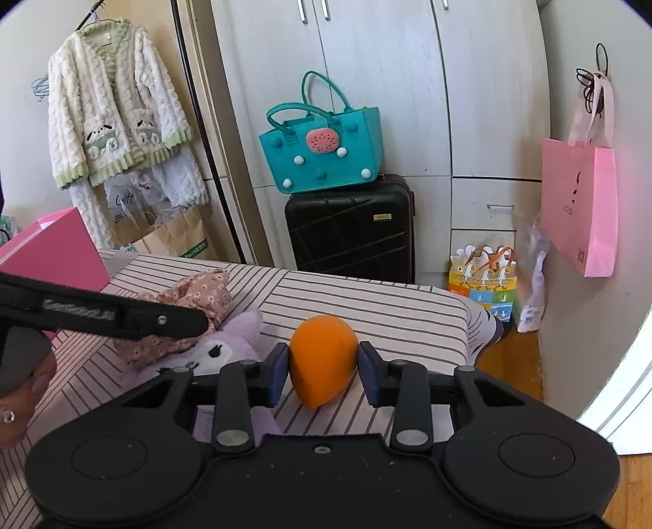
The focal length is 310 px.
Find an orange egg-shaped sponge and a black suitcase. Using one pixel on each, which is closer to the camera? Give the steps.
Orange egg-shaped sponge: at (324, 344), depth ~ 14.1 cm
Black suitcase: at (351, 230), depth ~ 80.7 cm
Depths: 14.1 < 80.7
Answer: orange egg-shaped sponge
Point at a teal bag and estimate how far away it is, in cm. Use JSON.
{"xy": [322, 149], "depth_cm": 72.6}
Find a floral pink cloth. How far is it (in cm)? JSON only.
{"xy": [202, 291], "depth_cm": 19.3}
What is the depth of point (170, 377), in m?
0.082
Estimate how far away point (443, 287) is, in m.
1.091
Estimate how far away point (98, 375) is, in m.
0.191
